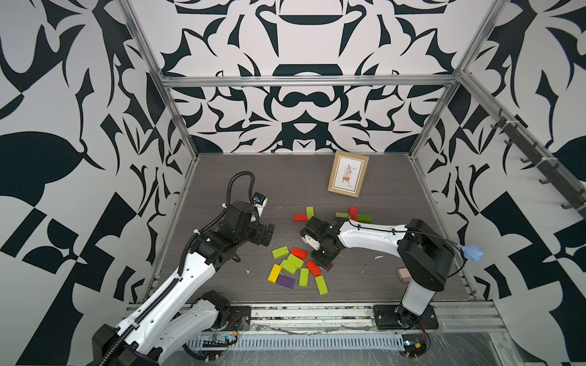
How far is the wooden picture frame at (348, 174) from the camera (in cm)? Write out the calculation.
Actual size ~ 18.8 cm
Edge pixels: (343, 194), (352, 154)
Apparent size = sqrt((352 - 343)**2 + (194 - 154)**2) = 41 px
Focal length ~ 230 px
Distance from the camera = focal length * actual size / apparent size = 230 * 18.8 / 41 = 105.5 cm
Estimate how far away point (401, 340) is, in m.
0.73
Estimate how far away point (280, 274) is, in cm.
84.4
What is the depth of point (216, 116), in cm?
108.9
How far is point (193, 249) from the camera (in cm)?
51.0
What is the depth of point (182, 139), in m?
1.16
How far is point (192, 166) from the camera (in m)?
1.25
